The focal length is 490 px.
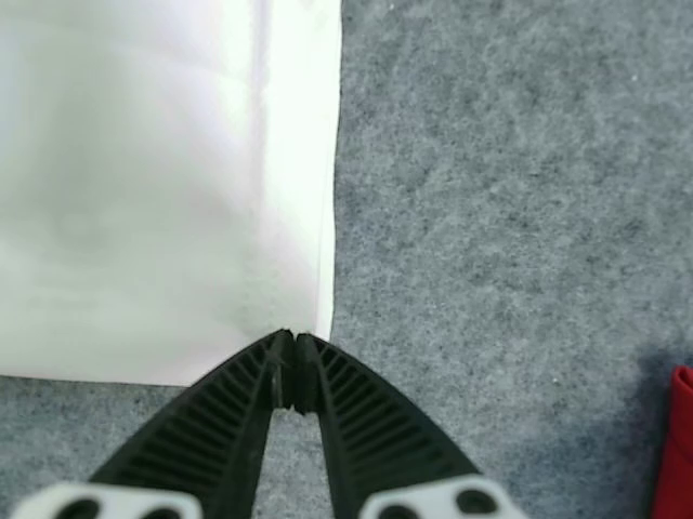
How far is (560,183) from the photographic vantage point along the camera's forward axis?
0.130 meters

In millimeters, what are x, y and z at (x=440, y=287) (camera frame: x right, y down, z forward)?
(28, 9, 134)

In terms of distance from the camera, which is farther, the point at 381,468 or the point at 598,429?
the point at 598,429

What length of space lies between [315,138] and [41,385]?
10.6 cm

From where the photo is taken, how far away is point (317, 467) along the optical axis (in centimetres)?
14.9

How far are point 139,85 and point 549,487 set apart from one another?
0.162 meters

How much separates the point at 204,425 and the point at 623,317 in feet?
0.375

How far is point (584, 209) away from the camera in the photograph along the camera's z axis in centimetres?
13.1

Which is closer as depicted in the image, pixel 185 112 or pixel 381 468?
pixel 381 468

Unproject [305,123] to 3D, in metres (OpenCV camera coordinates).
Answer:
(-0.009, -0.036, 0.135)

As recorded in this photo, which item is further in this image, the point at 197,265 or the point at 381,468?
the point at 197,265

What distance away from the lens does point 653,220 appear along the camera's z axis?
132mm

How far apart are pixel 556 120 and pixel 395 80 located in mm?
43

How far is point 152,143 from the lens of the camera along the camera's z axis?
0.134m

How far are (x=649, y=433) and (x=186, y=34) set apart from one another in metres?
0.172

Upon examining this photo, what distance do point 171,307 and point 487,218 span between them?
0.297ft

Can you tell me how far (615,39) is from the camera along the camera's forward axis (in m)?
0.126

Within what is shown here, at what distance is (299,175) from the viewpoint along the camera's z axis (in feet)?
0.446

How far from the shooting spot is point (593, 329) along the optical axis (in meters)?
0.139

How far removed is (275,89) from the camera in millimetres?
133

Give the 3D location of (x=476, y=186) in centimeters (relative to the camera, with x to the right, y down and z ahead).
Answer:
(3.6, -1.8, 12.9)
